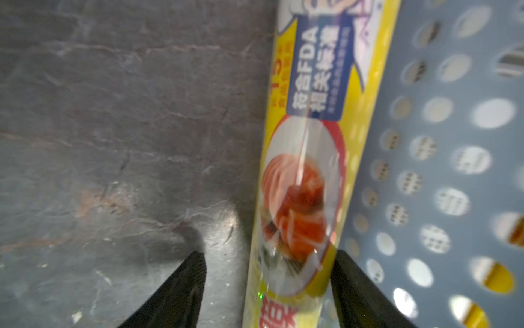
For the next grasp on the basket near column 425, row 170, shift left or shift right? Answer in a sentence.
To grasp the basket near column 425, row 170, the jaws have to slide right.
